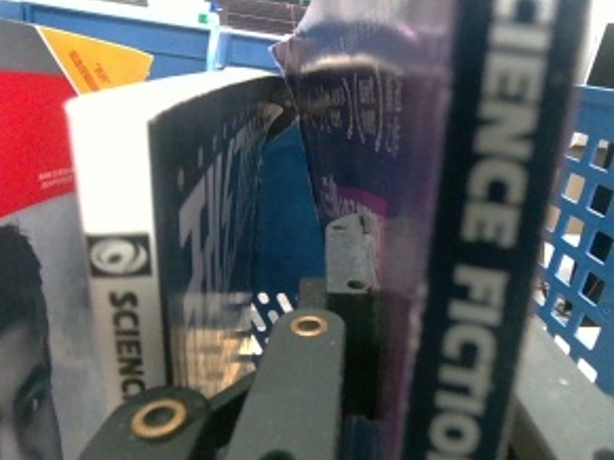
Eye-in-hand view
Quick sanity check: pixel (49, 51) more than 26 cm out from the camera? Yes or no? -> no
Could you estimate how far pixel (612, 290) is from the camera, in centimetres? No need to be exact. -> Pixel (612, 290) sits about 18 cm away.
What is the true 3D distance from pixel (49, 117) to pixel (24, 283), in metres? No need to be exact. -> Roughly 0.06 m.
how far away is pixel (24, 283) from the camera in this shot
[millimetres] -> I'd estimate 177 mm.
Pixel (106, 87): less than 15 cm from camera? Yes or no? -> no
